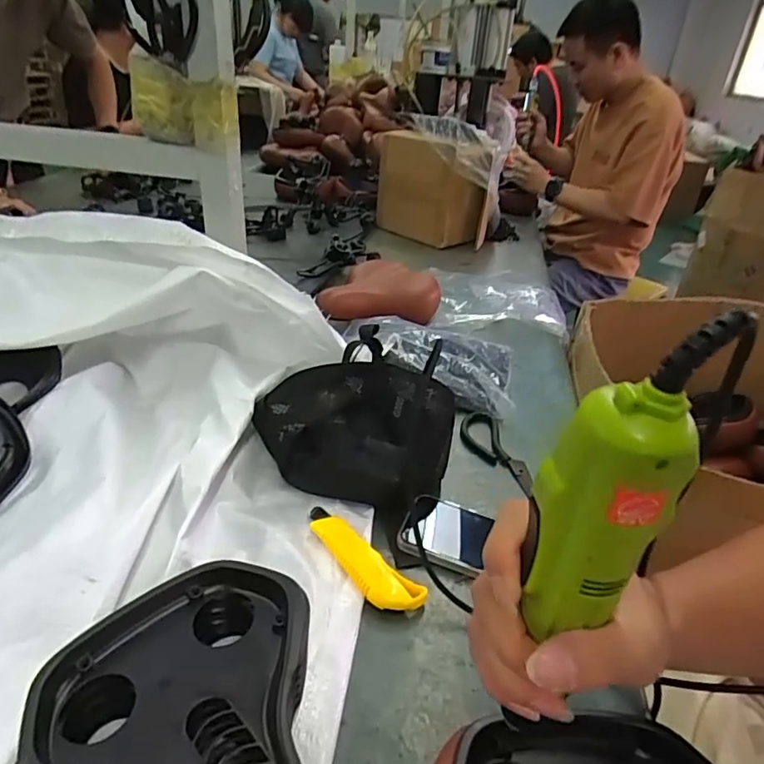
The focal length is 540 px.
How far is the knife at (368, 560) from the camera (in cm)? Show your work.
Edges: (309, 512), (423, 606)
Physical size across the view ~ 14.1 cm
Apparent size = sqrt((423 - 309)**2 + (606 - 512)**2) = 148 px
Distance = focal length * physical size / apparent size = 540 * 14.1 / 148 = 51.4 cm
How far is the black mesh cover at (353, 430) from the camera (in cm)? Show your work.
Edges: (252, 416), (455, 416)
Physical size across the view ~ 22.9 cm
Apparent size = 455 - 252 = 203 px
Distance = focal length * physical size / apparent size = 540 * 22.9 / 203 = 60.9 cm
